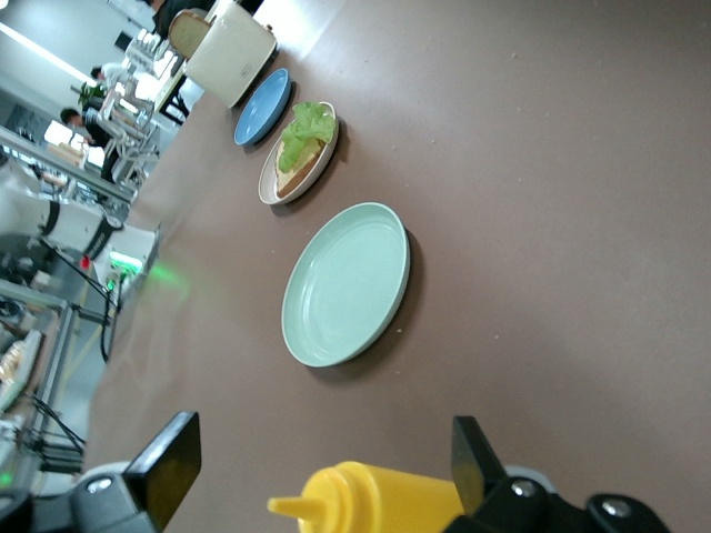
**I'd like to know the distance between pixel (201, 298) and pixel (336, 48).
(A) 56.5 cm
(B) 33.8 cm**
(A) 56.5 cm

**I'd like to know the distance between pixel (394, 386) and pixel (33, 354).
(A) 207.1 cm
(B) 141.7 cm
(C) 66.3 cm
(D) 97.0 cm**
(A) 207.1 cm

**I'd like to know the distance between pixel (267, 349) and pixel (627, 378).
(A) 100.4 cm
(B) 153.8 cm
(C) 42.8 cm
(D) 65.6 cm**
(C) 42.8 cm

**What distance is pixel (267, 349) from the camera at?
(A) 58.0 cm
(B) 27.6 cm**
(A) 58.0 cm

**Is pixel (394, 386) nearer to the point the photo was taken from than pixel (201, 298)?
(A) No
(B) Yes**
(B) Yes

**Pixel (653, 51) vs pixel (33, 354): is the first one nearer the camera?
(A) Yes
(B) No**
(A) Yes

